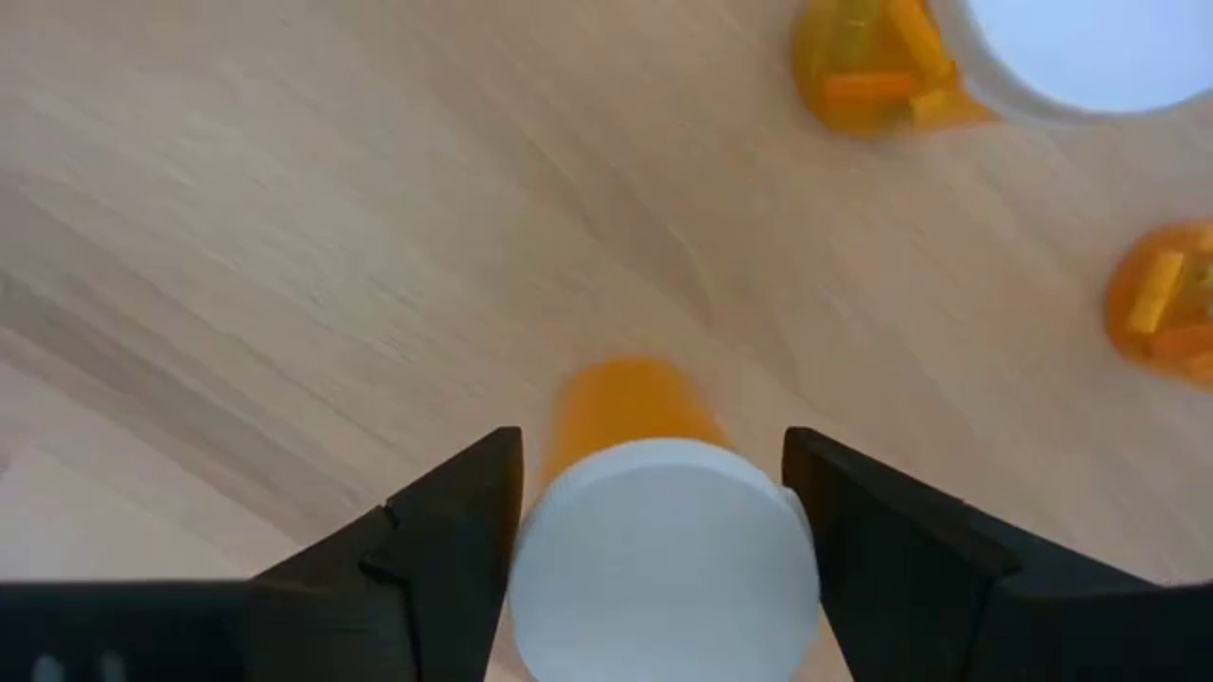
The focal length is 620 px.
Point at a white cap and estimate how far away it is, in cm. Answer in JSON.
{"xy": [664, 574], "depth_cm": 8.4}
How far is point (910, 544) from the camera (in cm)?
7.1
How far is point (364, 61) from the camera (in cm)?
13.4
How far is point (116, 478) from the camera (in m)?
0.203
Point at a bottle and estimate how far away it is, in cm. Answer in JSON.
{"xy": [1109, 69], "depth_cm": 7.5}
